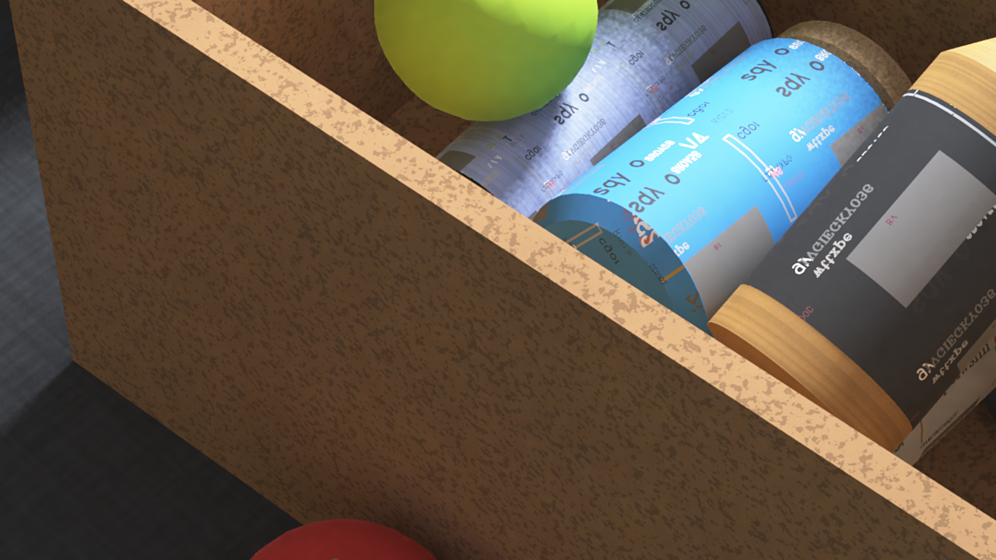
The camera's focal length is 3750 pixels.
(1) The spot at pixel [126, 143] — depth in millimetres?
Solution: Approximately 1158 millimetres.
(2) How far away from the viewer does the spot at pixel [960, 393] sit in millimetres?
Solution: Approximately 1200 millimetres.
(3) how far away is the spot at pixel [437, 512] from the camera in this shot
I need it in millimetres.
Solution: Approximately 1174 millimetres.
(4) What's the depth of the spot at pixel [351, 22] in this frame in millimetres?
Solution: Approximately 1299 millimetres.
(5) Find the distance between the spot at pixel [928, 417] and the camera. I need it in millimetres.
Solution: Approximately 1189 millimetres.
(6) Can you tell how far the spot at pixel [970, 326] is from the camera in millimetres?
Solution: Approximately 1101 millimetres.
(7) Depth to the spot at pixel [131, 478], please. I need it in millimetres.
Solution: Approximately 1263 millimetres.
